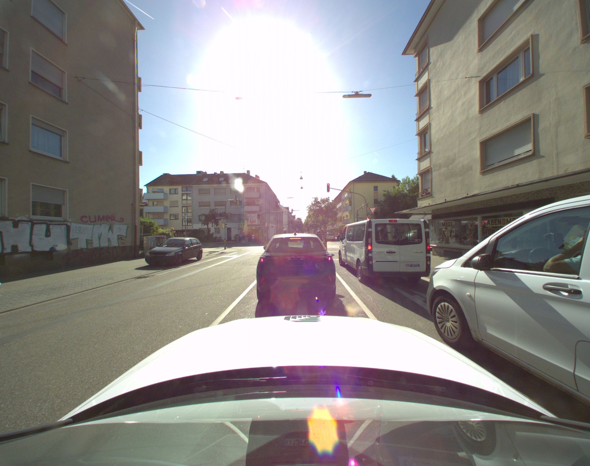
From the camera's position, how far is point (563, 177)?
6.09 meters

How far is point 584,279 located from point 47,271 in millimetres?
15212

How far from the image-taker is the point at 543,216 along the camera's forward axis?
81.3 inches

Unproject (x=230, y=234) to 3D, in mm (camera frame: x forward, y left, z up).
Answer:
(50823, 15792, -688)

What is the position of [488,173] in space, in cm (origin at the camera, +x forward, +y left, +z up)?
(968, -829, 253)

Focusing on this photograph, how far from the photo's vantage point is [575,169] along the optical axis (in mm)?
6597

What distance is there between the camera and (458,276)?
2.87 m

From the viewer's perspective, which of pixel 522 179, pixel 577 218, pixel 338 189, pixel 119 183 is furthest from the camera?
pixel 338 189

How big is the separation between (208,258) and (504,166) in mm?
16128

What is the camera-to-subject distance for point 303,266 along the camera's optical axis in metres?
4.65

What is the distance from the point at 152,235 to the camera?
56.0ft

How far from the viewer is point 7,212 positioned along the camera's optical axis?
8.25m

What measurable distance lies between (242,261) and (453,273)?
10.8 metres

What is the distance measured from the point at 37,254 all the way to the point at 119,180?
5.71 metres

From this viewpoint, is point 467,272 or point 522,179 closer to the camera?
point 467,272

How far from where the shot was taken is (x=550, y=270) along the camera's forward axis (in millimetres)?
1837

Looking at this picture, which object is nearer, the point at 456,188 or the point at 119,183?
the point at 456,188

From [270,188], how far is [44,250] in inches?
1748

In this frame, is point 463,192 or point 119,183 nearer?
point 463,192

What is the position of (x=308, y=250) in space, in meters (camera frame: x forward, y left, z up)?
(4.83, -0.21, -0.41)

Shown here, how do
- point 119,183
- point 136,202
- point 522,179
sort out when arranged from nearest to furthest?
point 522,179 → point 119,183 → point 136,202

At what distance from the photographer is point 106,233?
12363 millimetres

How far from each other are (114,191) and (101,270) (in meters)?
5.34
